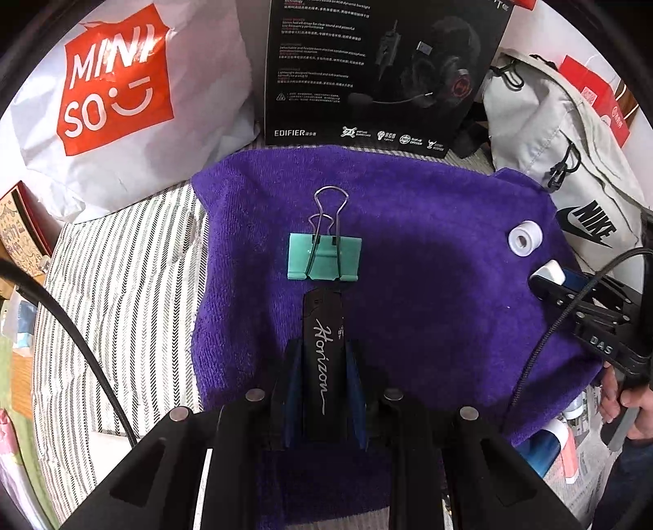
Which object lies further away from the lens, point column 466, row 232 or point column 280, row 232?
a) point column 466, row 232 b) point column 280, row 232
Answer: a
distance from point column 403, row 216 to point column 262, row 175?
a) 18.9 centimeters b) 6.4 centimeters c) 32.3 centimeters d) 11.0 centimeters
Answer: d
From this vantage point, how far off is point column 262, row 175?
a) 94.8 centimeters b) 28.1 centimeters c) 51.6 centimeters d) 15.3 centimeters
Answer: d
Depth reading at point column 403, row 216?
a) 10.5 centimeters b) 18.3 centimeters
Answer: b
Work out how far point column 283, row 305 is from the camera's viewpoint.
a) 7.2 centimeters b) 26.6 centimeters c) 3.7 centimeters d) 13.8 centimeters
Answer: d
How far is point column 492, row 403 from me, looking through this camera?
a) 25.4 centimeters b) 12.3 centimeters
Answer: b
